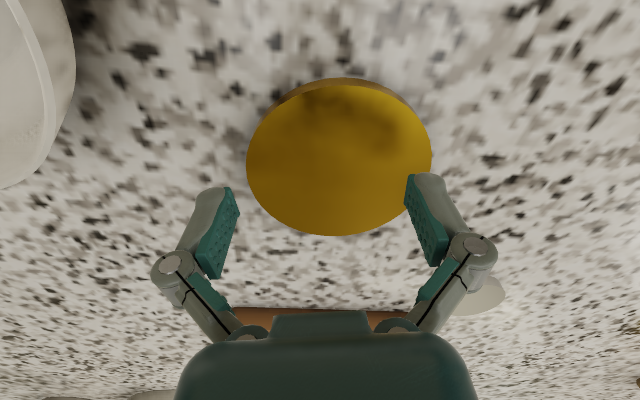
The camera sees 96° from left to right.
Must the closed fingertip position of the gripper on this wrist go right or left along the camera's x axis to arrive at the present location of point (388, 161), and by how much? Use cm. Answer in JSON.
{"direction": "right", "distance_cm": 3.4}

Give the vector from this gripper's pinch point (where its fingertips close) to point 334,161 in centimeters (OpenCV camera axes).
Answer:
(0.7, -1.6, 2.2)

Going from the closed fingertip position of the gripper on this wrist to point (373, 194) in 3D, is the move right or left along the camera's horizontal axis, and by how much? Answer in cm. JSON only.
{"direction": "right", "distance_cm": 2.9}

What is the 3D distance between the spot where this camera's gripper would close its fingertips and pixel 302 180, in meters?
0.03

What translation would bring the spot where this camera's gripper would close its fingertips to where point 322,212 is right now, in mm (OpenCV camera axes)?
(2, 10, 46)

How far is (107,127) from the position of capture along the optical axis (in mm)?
137

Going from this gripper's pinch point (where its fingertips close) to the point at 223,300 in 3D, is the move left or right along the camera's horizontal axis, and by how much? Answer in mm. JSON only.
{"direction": "left", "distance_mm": 26}

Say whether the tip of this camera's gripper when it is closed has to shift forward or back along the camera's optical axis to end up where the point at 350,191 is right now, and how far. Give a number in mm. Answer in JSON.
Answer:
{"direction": "forward", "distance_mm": 35}

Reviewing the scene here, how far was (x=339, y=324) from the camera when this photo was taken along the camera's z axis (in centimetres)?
6.3

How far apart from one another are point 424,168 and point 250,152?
0.285 feet

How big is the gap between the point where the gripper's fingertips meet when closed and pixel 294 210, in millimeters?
47

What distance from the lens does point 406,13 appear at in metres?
0.11

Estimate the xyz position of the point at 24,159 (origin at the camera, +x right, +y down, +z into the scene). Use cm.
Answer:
(-10.4, -1.4, 10.1)

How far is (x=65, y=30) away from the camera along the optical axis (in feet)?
0.29

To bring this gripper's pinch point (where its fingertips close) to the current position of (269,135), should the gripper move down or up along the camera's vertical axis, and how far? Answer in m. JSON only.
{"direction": "up", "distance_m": 0.027}

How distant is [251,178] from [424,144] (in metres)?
0.09

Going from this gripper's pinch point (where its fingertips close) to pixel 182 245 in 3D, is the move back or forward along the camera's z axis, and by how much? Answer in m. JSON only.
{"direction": "back", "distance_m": 0.025}

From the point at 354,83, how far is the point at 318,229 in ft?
0.29

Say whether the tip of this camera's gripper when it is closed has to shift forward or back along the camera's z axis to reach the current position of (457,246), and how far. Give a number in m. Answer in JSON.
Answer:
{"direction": "back", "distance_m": 0.035}

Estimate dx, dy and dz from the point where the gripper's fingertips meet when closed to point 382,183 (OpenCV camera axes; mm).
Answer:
(33, -6, 32)
